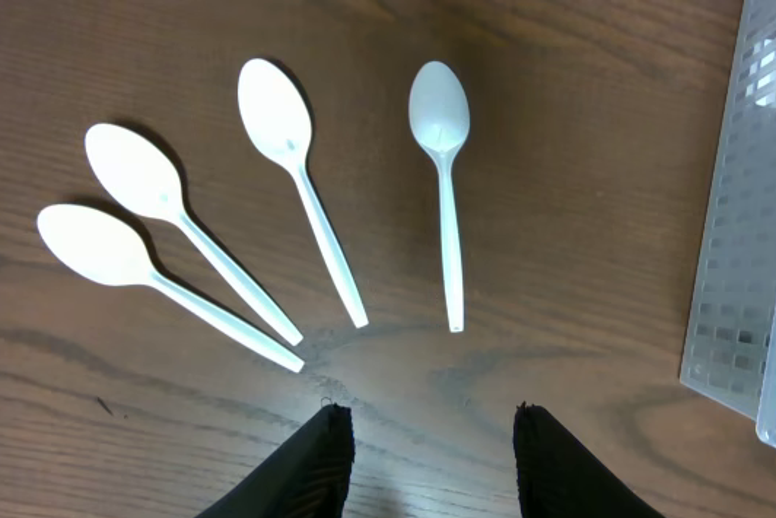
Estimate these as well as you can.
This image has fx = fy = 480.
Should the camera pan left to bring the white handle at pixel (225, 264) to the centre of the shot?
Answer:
Yes
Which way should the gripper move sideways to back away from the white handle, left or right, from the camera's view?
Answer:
Right
